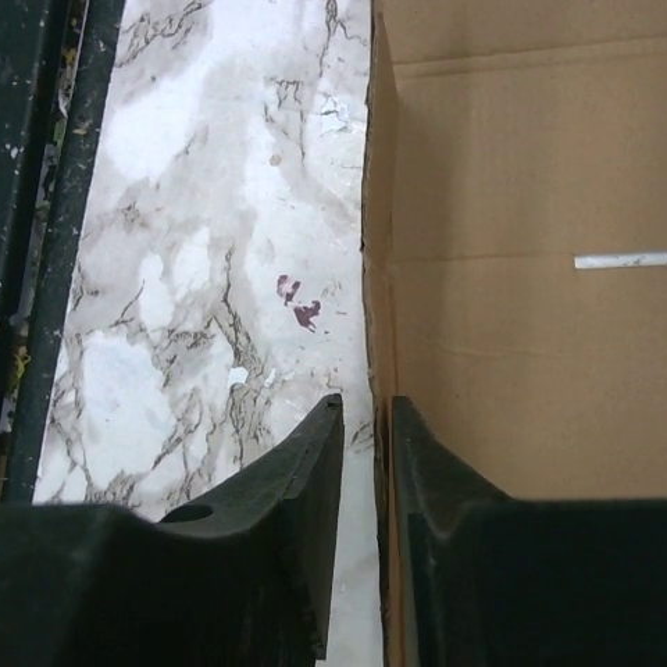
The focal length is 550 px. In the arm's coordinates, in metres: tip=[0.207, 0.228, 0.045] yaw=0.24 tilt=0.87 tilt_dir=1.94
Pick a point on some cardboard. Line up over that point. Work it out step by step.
Cardboard: at (570, 128)
Spot straight below the gripper: (382, 396)
Offset right in the image ≈ 0.060 m
Offset up in the image ≈ 0.084 m
Image right, in the arm's axes = (cos(yaw), sin(yaw)) = (cos(0.24), sin(0.24)) = (0.971, 0.238)
Image up, in the arm's axes = (-sin(yaw), cos(yaw)) = (-0.238, 0.971)
Move = offset right × image right + offset up × image up = 0.060 × (0.971, 0.238) + 0.084 × (-0.238, 0.971) = (0.038, 0.096) m
New position = tip + move = (0.207, 0.228) + (0.038, 0.096) = (0.245, 0.324) m
Length of the move = √(0.038² + 0.096²) = 0.103 m
Lined up already (within 0.02 m)? 0.103 ≥ 0.02, so no
